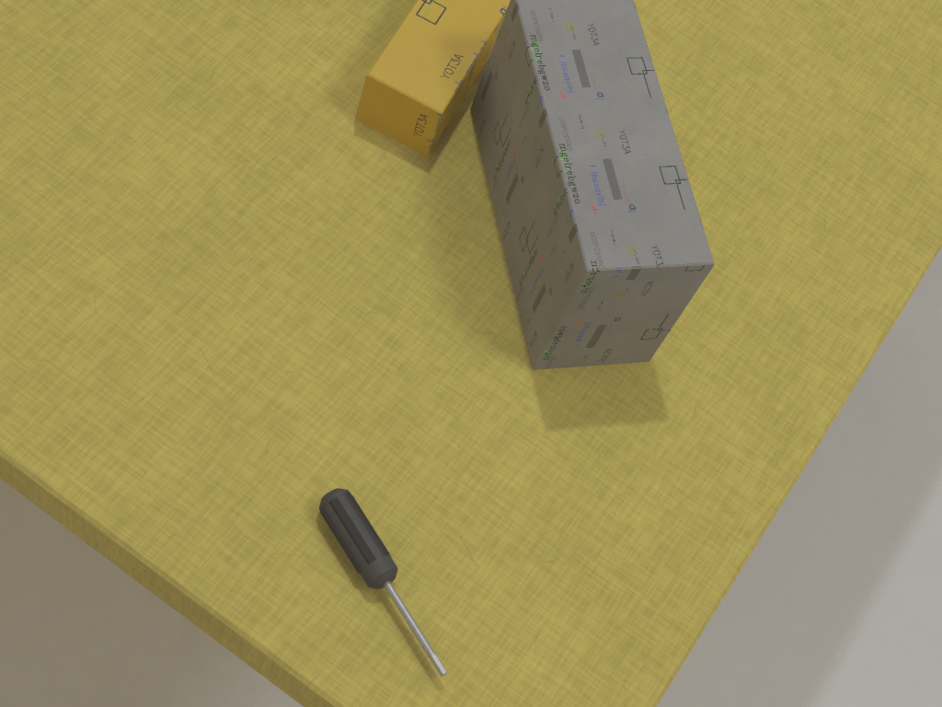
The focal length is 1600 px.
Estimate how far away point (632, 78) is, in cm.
78.9
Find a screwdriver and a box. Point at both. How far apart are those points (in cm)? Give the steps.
Screwdriver: pixel (369, 555), depth ≈ 72.2 cm
Box: pixel (587, 183), depth ≈ 75.1 cm
Difference across the image ≈ 19.8 cm
Depth difference = 75.1 − 72.2 = 2.9 cm
Straight-line distance = √(difference across the image² + depth difference²) = √(19.8² + 2.9²) = 20.0 cm
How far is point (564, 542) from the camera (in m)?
0.767
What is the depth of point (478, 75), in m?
0.895
